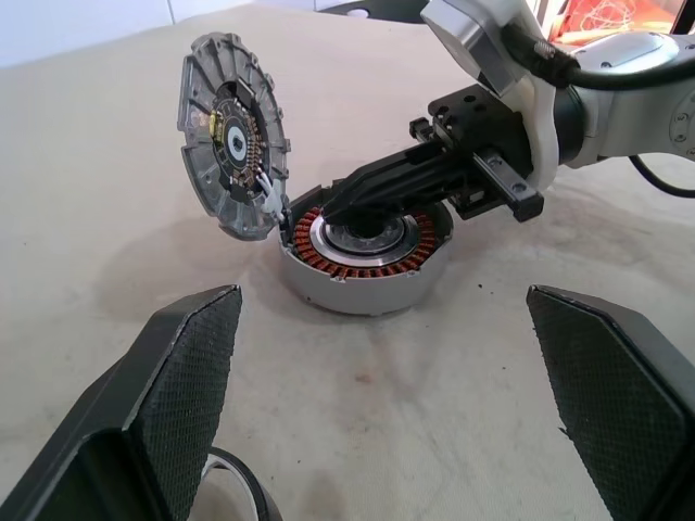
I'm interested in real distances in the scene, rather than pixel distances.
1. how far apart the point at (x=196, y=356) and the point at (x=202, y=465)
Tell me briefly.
I get 21 mm.
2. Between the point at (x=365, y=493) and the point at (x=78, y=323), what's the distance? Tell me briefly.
About 155 mm.
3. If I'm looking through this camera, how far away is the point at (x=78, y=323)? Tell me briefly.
Approximately 202 mm.
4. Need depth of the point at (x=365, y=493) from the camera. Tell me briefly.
That's 141 mm.
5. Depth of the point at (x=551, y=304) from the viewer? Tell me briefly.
I'd estimate 91 mm.
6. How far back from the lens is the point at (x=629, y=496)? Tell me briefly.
Somewhere near 66 mm.
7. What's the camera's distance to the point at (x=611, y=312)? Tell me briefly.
I'd estimate 76 mm.
